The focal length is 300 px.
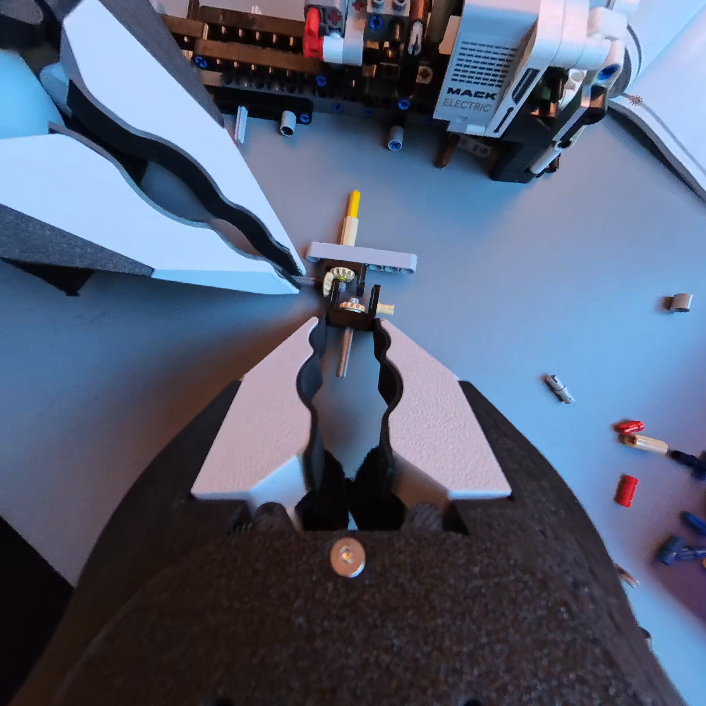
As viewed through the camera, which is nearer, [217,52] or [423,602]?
[423,602]

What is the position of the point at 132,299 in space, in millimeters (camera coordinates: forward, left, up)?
(153, 114, 28)

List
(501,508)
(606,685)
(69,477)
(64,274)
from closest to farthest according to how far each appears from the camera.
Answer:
(606,685)
(501,508)
(64,274)
(69,477)

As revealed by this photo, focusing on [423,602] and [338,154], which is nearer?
[423,602]

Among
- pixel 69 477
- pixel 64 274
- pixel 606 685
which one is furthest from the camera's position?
pixel 69 477

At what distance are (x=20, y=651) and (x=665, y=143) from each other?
403 millimetres

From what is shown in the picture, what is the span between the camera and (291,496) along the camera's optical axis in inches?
2.78

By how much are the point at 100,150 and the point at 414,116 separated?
13.7cm

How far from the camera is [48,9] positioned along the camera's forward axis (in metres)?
0.08

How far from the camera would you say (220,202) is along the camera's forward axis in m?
0.11

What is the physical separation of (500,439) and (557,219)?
0.14 meters

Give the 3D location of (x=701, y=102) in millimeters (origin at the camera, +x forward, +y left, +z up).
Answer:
(156, -184, 132)

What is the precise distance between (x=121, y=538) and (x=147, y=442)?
11.3cm

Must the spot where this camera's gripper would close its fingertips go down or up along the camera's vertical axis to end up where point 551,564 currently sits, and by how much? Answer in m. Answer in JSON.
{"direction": "down", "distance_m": 0.052}

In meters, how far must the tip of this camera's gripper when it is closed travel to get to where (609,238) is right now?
0.15

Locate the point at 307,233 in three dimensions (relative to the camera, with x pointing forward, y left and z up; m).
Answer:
(0.156, 0.024, 0.063)

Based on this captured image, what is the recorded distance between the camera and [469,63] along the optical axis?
10.6 cm

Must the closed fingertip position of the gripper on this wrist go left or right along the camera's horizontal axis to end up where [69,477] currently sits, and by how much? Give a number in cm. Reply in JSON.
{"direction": "left", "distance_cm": 14.2}

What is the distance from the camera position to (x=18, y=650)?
139 millimetres

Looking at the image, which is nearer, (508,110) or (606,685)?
(606,685)

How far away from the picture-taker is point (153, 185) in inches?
5.17

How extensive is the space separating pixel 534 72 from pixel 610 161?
0.10m

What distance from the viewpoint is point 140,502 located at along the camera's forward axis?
6.2 centimetres

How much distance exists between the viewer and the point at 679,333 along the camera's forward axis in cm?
15.8

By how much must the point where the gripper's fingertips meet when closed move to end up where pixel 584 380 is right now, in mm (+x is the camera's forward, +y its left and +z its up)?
(4, -123, -30)

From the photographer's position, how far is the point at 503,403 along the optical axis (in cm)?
15.5

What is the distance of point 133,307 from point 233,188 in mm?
88
